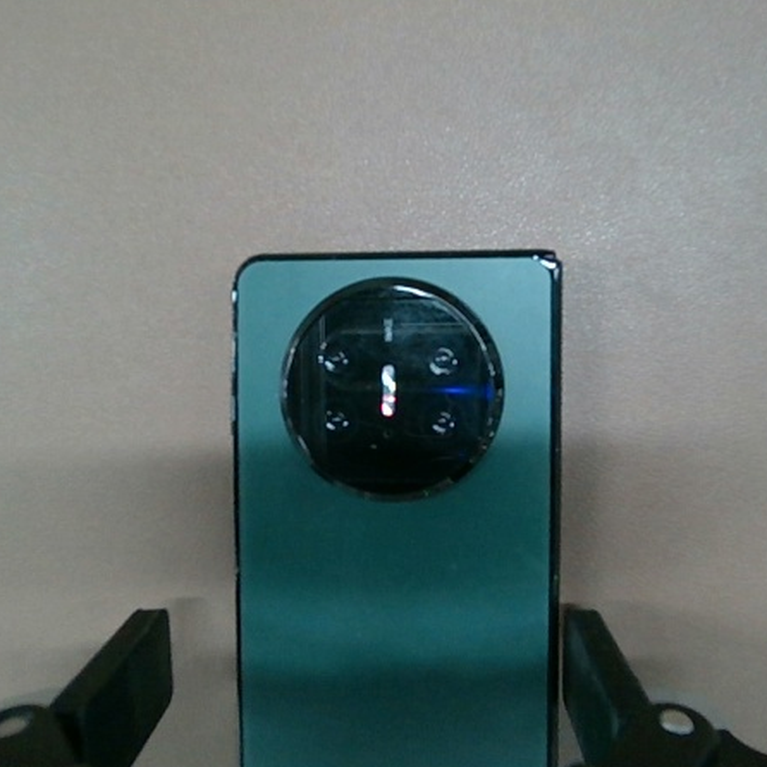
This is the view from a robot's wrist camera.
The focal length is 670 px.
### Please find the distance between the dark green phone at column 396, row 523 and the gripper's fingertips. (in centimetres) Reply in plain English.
Measured at the fingertips, my distance to the dark green phone at column 396, row 523 is 4.0 centimetres.

